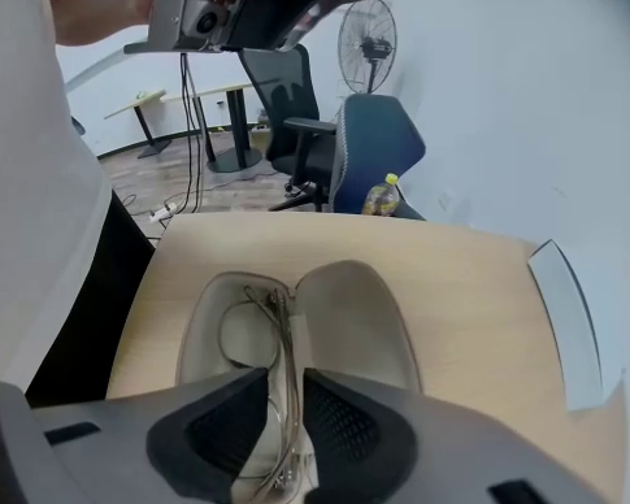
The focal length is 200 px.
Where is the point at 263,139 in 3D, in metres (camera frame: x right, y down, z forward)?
(-0.545, -1.262, 1.999)

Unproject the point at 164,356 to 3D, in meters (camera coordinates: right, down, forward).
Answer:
(-0.133, 0.091, 0.128)

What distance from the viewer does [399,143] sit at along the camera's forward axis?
680 millimetres

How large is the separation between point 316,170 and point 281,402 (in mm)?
930

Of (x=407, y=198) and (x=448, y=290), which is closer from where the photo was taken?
(x=448, y=290)

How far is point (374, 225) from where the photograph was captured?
0.823ft

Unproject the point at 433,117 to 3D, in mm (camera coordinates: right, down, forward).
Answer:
(799, -901, 1106)

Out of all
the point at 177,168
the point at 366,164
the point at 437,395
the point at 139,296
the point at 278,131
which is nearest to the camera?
the point at 437,395

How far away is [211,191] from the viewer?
1.395m

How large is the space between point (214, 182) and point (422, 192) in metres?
1.598

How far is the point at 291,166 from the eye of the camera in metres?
0.928

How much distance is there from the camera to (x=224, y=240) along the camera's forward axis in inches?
8.34

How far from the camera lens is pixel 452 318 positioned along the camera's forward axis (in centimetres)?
18.1

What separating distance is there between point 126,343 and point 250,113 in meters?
2.749

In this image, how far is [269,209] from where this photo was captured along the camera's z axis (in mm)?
1239

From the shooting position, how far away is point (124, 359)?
0.383 ft

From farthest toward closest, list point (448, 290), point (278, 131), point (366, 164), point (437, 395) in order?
point (278, 131), point (366, 164), point (448, 290), point (437, 395)

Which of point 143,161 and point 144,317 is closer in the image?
point 144,317

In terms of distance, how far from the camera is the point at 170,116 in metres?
1.819

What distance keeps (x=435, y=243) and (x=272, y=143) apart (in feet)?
3.106

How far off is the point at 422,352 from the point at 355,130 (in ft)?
2.055

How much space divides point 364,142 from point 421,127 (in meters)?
1.061

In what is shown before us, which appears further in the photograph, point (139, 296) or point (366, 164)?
point (366, 164)
